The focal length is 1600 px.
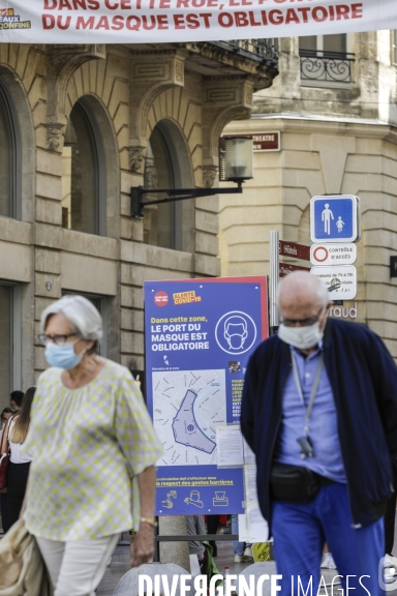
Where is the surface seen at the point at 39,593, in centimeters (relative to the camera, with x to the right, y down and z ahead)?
(-66, 122, 666)

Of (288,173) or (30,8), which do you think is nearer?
(30,8)

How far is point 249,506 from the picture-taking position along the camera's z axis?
10.7 meters

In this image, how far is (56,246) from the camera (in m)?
20.6

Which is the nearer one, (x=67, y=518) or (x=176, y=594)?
(x=67, y=518)

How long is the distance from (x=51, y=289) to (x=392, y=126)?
519 inches

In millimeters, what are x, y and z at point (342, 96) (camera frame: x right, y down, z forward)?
(2869, -4000, 31913)

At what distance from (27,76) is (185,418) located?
10302 mm

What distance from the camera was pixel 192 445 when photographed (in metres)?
10.9

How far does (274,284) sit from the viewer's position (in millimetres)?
12569

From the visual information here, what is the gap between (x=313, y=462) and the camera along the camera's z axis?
659 centimetres

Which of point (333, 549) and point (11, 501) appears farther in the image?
point (11, 501)

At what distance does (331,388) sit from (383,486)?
18.0 inches

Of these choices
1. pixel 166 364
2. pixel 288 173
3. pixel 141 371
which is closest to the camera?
pixel 166 364

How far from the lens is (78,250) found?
21314 mm

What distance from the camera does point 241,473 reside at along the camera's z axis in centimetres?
1071

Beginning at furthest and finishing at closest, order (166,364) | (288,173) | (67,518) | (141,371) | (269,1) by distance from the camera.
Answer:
(288,173) → (141,371) → (269,1) → (166,364) → (67,518)

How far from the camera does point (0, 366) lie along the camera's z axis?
20.0 metres

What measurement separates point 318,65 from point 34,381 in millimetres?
13765

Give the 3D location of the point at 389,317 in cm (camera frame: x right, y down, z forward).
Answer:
(382, 38, 3215)

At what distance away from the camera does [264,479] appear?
671 cm

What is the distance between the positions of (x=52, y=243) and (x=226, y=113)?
5469mm

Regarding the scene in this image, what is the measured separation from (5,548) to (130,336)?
630 inches
